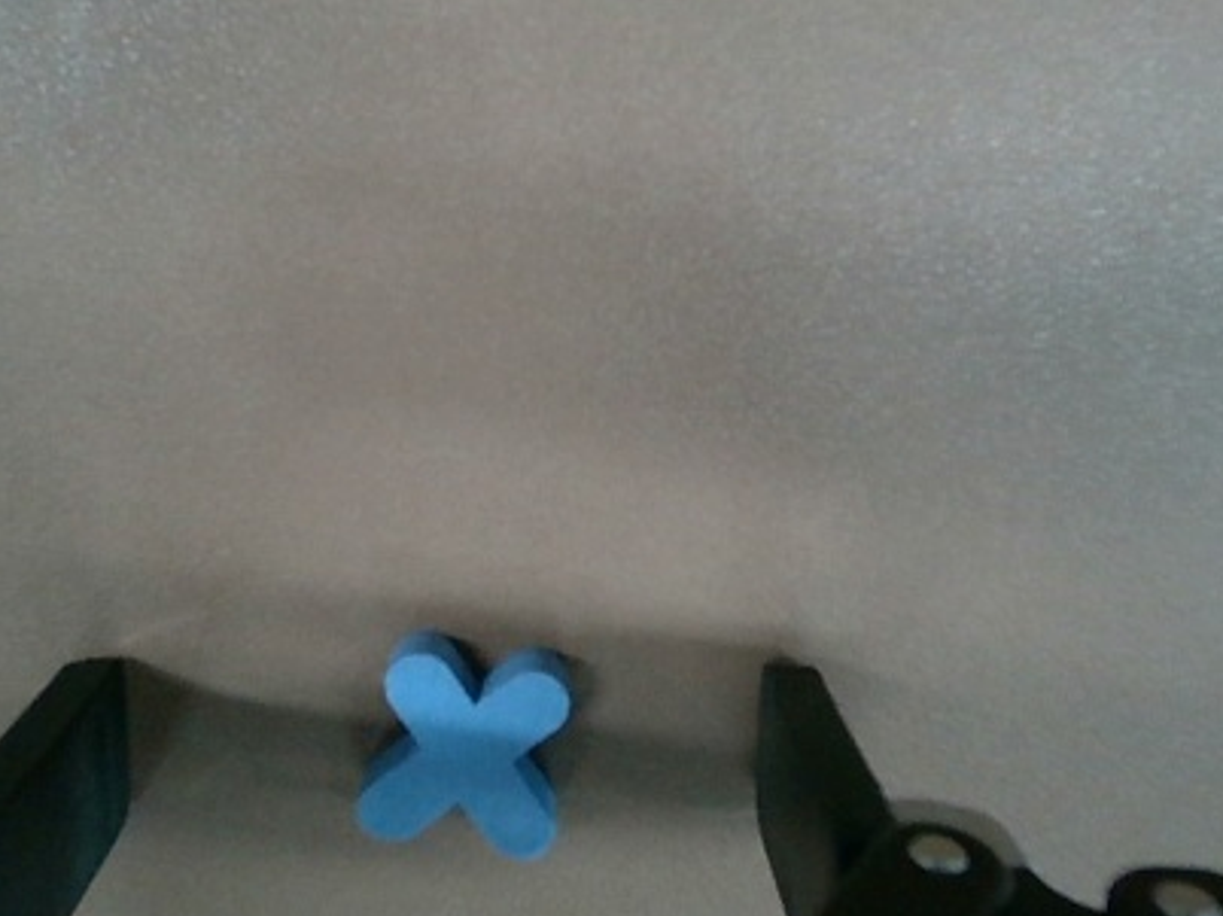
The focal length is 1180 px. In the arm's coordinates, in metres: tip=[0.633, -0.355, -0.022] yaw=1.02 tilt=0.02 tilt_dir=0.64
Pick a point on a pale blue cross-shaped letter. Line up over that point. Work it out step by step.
Pale blue cross-shaped letter: pixel (470, 737)
Going straight down, the gripper lands at: (443, 741)
Gap right in the image ≈ 0.004 m
Gap up in the image ≈ 0.012 m
Image right, in the arm's axes = (cos(yaw), sin(yaw)) = (cos(1.02), sin(1.02)) = (0.523, 0.852)
Image up, in the arm's axes = (-sin(yaw), cos(yaw)) = (-0.852, 0.523)
Move = gap right · image right + gap up · image up = 0.004 · (0.523, 0.852) + 0.012 · (-0.852, 0.523) = (-0.008, 0.010) m
Goal = tip + move = (0.633, -0.355) + (-0.008, 0.010) = (0.625, -0.345) m
Length of the move = √((-0.008)² + 0.010²) = 0.013 m
Lined up before moving (within 0.02 m)? 0.013 < 0.02, so yes
